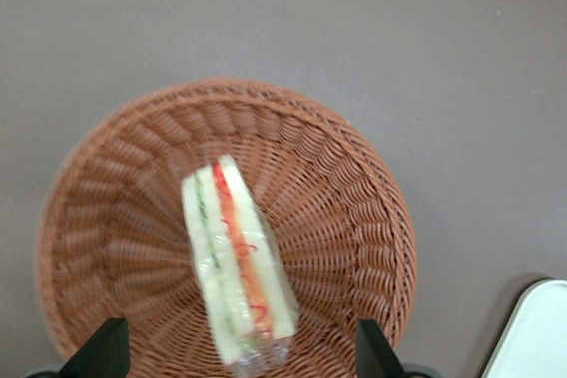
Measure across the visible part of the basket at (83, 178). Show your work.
Actual size ≈ 28.7 cm
Opposite edges: (37, 257), (415, 257)
Size in the image = 415 - 37 = 378 px
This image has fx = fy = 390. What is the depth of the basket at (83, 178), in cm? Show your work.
Distance = focal length · actual size / size in the image = 390 · 28.7 / 378 = 29.6 cm
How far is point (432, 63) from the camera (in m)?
0.33
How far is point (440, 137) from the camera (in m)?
0.34
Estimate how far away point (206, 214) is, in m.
0.28
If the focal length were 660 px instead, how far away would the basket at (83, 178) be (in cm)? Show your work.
Distance = focal length · actual size / size in the image = 660 · 28.7 / 378 = 50.1 cm
